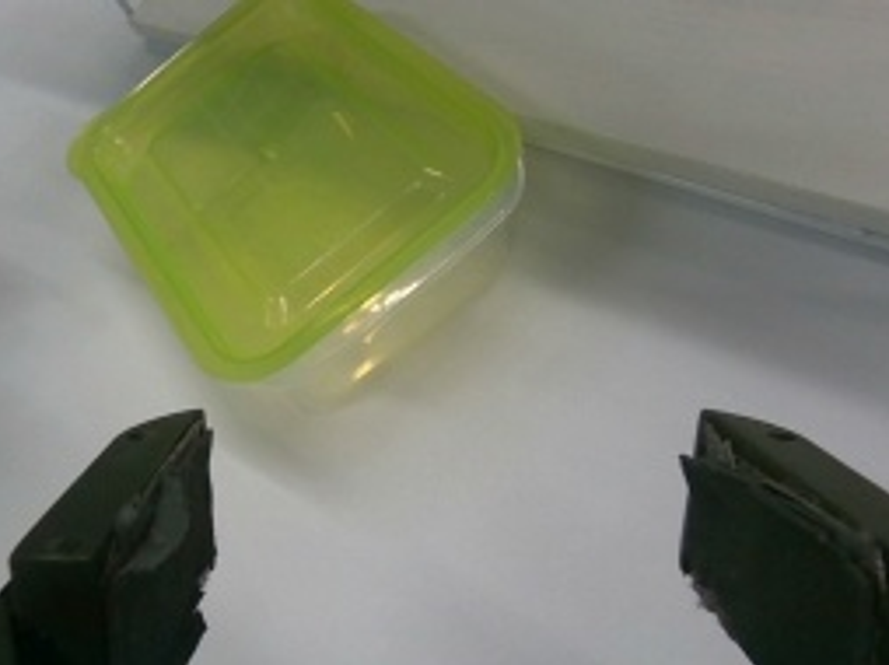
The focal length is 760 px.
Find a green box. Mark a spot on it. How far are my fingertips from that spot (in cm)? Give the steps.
Where the fingertips would meet: pixel (443, 463), depth ≈ 11.2 cm
Green box: pixel (299, 173), depth ≈ 24.1 cm
Forward = object depth - fingertip depth = 24.1 - 11.2 = 12.9 cm
Right of the fingertips ≈ -3.6 cm
Down from the fingertips ≈ -8.4 cm
Distance = √(forward² + right² + down²) = √(12.9² + (-3.6)² + (-8.4)²) = 15.8 cm
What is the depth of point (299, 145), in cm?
24.7
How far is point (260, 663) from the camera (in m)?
0.221
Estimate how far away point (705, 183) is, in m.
0.227
